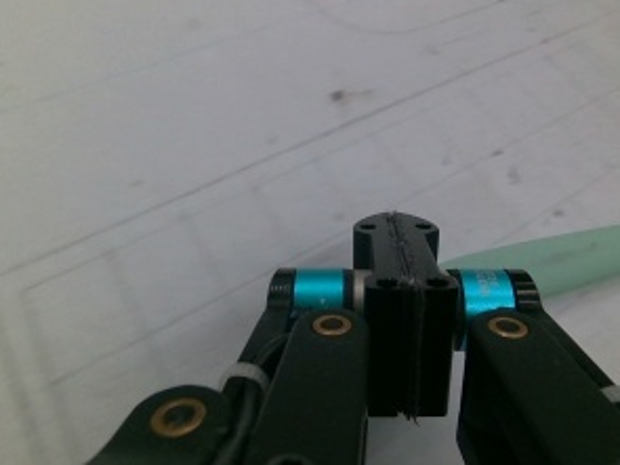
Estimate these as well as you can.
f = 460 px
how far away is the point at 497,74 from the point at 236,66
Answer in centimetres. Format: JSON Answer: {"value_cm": 8.8}
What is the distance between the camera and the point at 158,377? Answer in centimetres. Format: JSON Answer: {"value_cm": 10.0}
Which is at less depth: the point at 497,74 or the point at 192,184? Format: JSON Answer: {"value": "point at 192,184"}
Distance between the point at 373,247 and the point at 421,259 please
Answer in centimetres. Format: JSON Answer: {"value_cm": 0.9}
